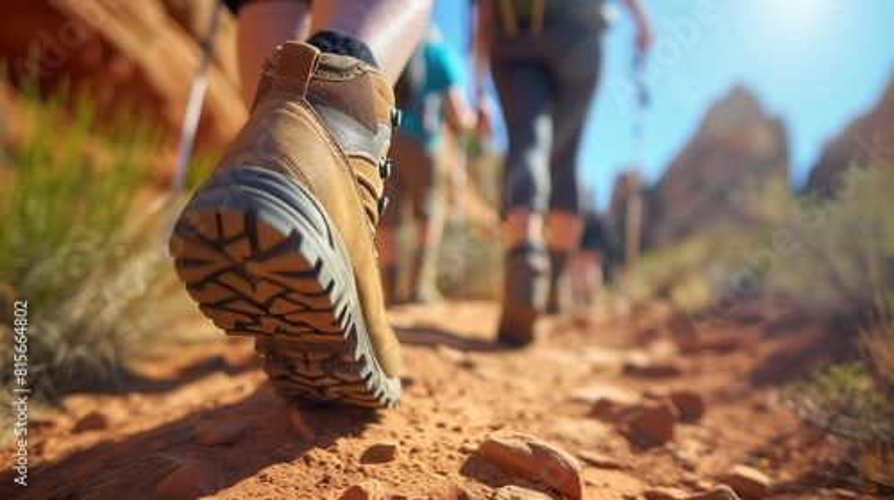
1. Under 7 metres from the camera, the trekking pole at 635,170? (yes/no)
Yes.
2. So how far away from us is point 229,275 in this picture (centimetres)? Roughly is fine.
Roughly 108 centimetres.
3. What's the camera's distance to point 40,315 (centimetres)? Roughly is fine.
The camera is 162 centimetres from point 40,315.
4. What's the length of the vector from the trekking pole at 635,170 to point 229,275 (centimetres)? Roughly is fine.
Approximately 279 centimetres.
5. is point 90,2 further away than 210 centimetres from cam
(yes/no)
Yes.
